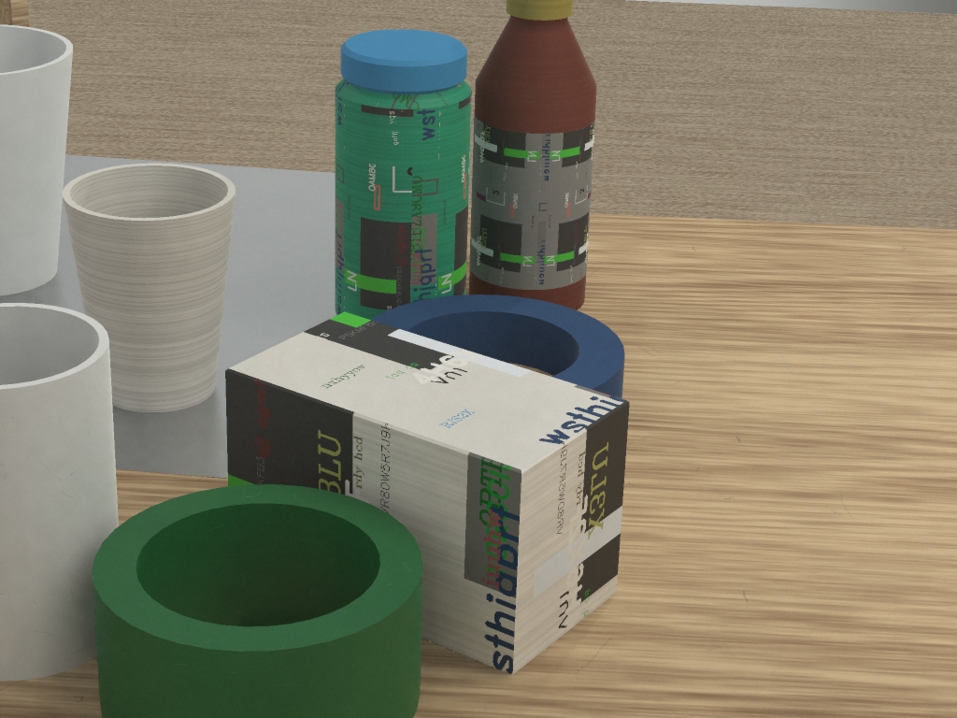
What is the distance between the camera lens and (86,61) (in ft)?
15.154

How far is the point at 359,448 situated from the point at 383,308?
0.755 feet

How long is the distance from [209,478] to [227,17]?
4.390 metres

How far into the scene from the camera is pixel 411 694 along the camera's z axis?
61.6 cm

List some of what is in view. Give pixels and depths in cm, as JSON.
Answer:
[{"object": "cup", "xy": [154, 276], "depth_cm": 78.3}]

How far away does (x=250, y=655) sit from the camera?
0.568 m

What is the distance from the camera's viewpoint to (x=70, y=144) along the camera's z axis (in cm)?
405.7

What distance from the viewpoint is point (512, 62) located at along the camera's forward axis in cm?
87.8

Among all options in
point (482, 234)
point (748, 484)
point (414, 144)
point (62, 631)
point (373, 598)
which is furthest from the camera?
point (482, 234)

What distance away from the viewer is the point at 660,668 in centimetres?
65.2

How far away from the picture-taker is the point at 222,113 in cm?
428.1

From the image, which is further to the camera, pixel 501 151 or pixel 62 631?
pixel 501 151

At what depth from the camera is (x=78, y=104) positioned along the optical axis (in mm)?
4310

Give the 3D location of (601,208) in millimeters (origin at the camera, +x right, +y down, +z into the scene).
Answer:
(238, -290, 3799)

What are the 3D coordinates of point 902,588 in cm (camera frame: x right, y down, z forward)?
(15.2, 8.2, 70.5)

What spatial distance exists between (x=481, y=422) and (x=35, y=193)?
0.349m

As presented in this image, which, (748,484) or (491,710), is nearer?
(491,710)

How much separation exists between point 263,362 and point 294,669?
0.143 meters
